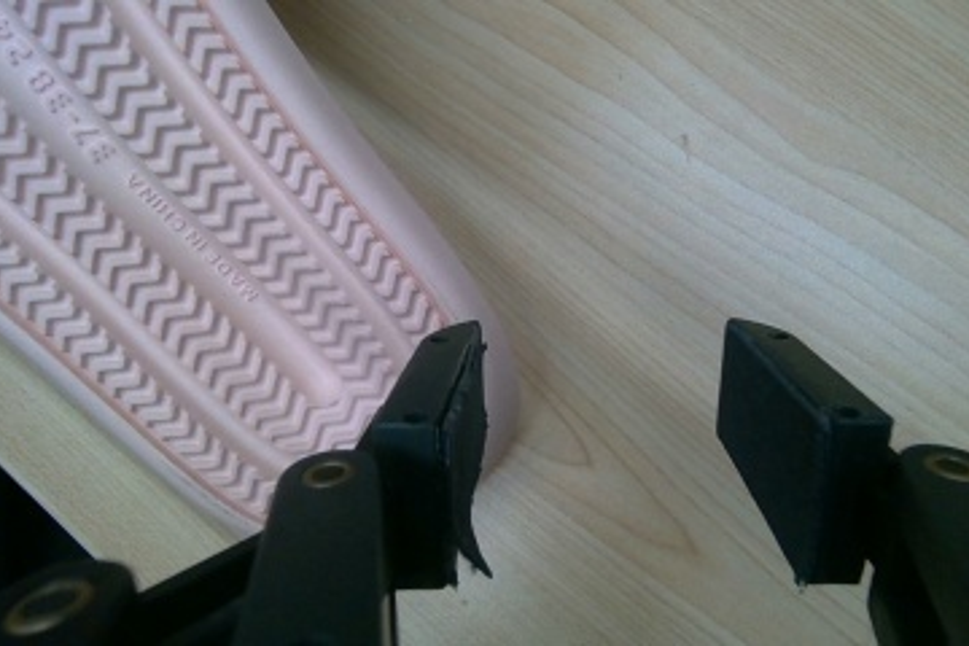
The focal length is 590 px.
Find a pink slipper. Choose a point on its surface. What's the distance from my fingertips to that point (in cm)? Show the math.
Where the fingertips would meet: pixel (599, 356), depth ≈ 11.2 cm
Pink slipper: pixel (227, 275), depth ≈ 14.6 cm
Forward = object depth - fingertip depth = 14.6 - 11.2 = 3.4 cm
Right of the fingertips ≈ -9.0 cm
Down from the fingertips ≈ -1.8 cm
Total distance = sqrt(forward^2 + right^2 + down^2) = sqrt(3.4^2 + (-9.0)^2 + (-1.8)^2) = 9.8 cm
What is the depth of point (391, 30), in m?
0.207
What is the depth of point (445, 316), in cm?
14.3
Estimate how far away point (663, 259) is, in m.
0.189
